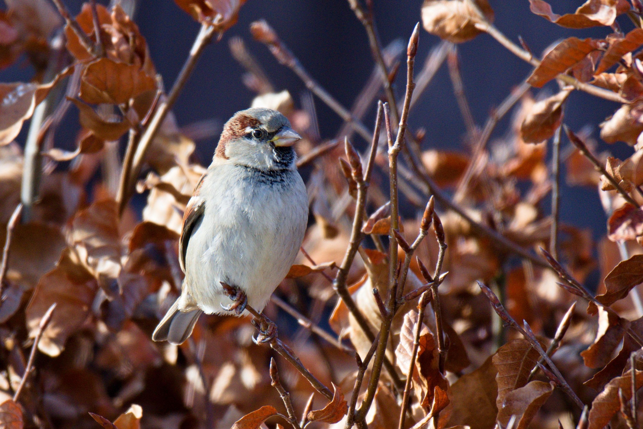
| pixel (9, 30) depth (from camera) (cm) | 61.0 |
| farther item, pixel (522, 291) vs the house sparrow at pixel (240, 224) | pixel (522, 291) |
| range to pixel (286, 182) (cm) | 53.3 |
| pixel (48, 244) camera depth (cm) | 57.3 |
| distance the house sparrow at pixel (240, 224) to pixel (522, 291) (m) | 0.239 |
